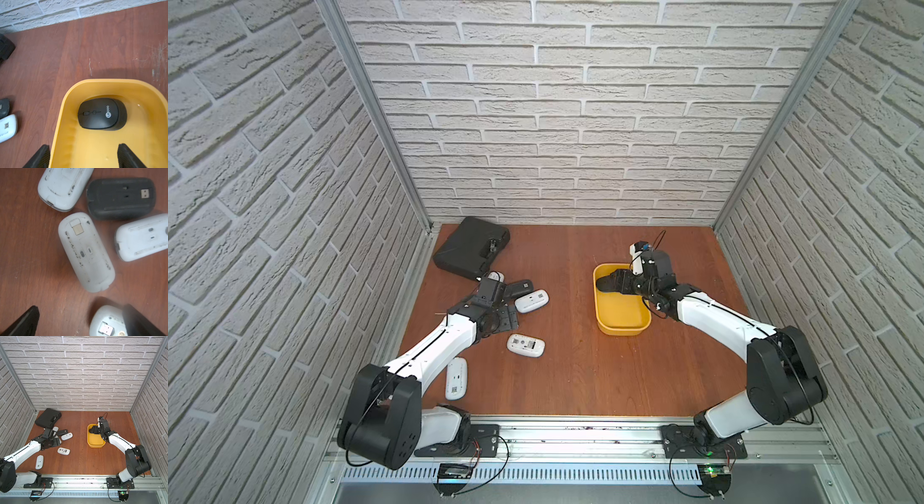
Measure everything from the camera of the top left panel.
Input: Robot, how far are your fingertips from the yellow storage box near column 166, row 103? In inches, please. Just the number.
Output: 4.9
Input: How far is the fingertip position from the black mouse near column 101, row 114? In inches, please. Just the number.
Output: 4.0
